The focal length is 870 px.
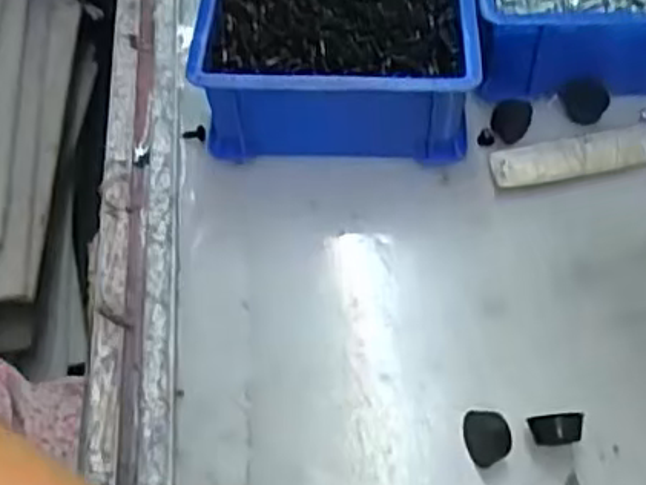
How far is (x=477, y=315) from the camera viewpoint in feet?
1.38

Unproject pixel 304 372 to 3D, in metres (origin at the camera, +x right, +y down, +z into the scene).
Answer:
(-0.009, 0.061, 0.411)

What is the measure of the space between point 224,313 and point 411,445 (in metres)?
0.12

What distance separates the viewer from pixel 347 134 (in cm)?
45.8

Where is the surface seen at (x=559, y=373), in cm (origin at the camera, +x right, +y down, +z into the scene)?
(11.1, 6.1, 40.1)

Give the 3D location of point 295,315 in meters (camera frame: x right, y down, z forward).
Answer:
(-0.013, 0.036, 0.429)

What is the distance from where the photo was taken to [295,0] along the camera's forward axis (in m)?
0.46

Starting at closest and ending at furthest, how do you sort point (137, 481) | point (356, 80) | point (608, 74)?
point (137, 481) < point (356, 80) < point (608, 74)

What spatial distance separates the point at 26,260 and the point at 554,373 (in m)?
0.67

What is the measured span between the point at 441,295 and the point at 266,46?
0.15m

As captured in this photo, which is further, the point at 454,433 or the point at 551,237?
the point at 551,237

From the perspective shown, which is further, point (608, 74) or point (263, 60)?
point (608, 74)

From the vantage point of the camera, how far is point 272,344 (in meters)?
0.42

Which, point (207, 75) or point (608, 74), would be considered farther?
point (608, 74)

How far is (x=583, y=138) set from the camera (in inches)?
18.53

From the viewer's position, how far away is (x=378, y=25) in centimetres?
44.8

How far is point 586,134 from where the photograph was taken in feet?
1.55

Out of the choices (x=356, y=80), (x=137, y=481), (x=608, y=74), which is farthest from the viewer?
(x=608, y=74)

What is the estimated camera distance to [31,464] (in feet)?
0.98

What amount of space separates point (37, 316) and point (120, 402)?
51.6cm

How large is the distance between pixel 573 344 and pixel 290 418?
138 millimetres

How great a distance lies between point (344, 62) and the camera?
0.43 m

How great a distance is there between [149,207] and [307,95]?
103 mm
